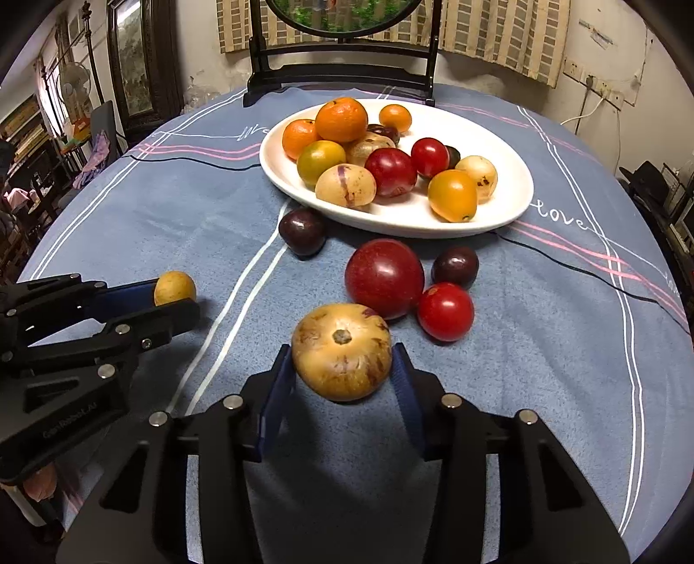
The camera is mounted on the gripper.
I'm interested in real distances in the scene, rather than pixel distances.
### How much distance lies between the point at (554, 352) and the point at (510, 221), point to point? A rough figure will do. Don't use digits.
nine centimetres

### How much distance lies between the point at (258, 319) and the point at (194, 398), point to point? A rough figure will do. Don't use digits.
six centimetres

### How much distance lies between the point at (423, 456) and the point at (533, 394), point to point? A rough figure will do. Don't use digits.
ten centimetres

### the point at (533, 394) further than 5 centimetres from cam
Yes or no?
yes

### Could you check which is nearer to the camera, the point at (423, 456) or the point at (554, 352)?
the point at (423, 456)

